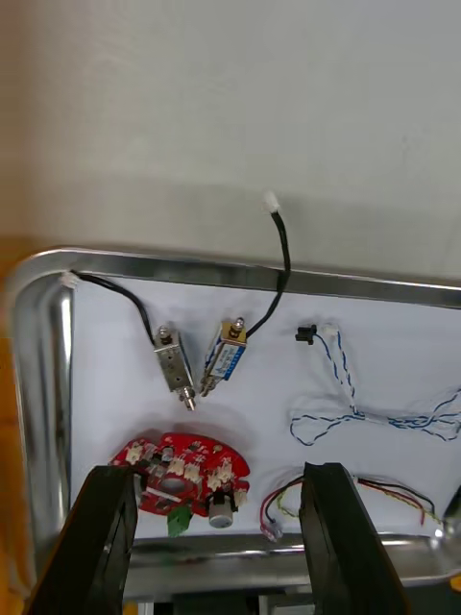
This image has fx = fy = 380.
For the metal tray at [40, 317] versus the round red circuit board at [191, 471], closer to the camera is the metal tray.
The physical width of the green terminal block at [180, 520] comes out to 0.015 metres.
